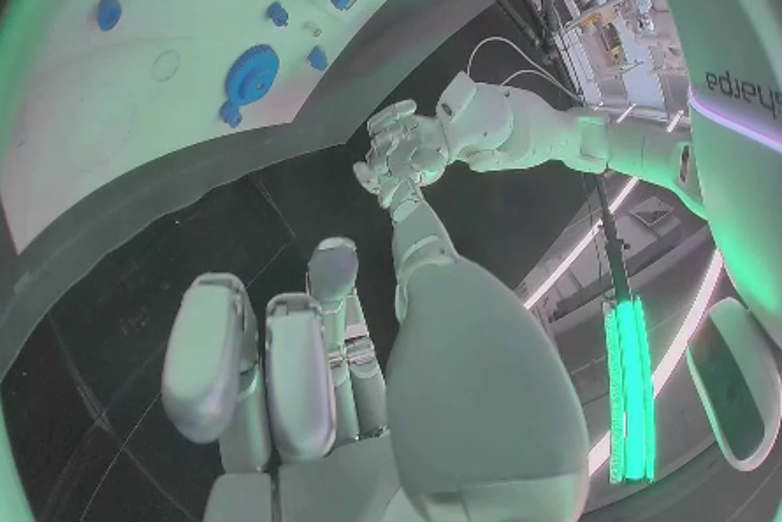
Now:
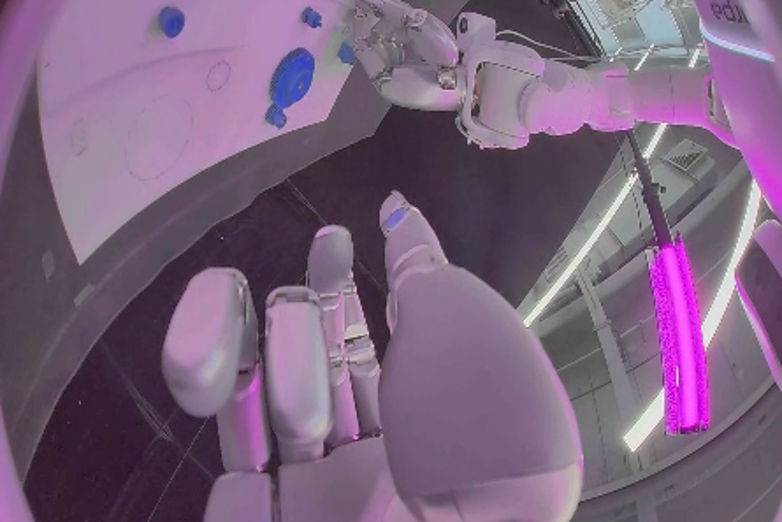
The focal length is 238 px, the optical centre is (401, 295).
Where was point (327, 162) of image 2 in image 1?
[296, 162]
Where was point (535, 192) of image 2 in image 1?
[500, 226]
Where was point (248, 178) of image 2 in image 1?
[199, 173]
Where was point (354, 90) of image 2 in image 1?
[325, 96]
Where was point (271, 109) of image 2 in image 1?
[226, 106]
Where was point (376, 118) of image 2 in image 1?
[350, 127]
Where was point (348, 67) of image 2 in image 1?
[319, 72]
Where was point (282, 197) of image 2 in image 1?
[245, 189]
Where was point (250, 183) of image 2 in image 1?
[201, 179]
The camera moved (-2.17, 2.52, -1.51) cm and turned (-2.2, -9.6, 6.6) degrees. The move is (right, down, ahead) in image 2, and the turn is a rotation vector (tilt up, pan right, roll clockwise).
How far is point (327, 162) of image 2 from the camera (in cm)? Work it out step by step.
Same point in image 1: (296, 162)
Lens distortion: too large to triangulate
Estimated depth ≈ 98.8 cm
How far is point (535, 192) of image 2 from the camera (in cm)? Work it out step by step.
Same point in image 1: (500, 226)
Lens distortion: too large to triangulate
Estimated depth ≈ 112.3 cm
